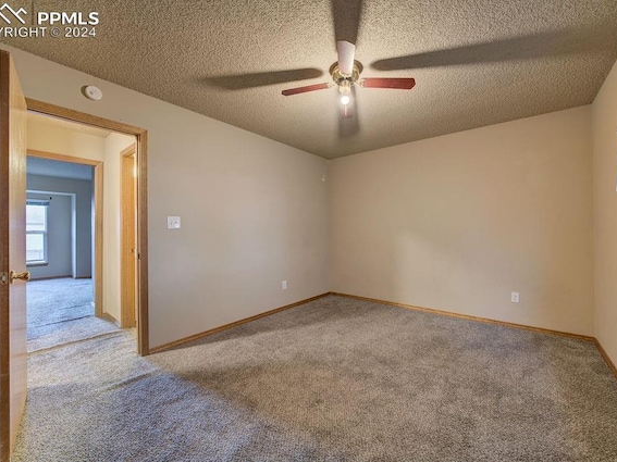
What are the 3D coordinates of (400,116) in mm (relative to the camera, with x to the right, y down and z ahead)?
(1033, -1277, 3035)

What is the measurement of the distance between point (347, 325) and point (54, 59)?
11.7 ft

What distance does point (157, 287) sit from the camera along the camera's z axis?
8.66 ft

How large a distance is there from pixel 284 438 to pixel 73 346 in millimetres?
2527

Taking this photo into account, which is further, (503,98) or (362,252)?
(362,252)

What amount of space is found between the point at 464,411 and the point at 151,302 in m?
2.67

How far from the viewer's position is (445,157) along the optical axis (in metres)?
3.61

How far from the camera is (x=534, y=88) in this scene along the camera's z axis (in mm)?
2410

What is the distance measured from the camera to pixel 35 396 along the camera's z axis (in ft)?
6.37

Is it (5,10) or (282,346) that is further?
(282,346)

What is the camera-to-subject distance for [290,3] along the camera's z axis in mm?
1527

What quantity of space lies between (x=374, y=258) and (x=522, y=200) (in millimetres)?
2010

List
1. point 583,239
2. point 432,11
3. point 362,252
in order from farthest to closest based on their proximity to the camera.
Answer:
point 362,252 > point 583,239 > point 432,11

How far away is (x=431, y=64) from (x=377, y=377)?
2459mm

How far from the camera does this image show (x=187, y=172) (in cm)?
290

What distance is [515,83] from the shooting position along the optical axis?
2332 mm

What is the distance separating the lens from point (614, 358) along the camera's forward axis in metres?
2.14

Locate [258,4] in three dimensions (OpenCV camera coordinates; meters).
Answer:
(-0.28, -1.28, 1.54)

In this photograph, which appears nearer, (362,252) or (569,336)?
(569,336)

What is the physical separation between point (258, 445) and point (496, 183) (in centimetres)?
354

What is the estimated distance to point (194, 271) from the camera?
294 cm

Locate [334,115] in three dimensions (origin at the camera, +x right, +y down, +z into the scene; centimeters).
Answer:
(29, -128, 301)

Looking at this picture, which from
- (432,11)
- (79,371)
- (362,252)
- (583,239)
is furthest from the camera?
(362,252)
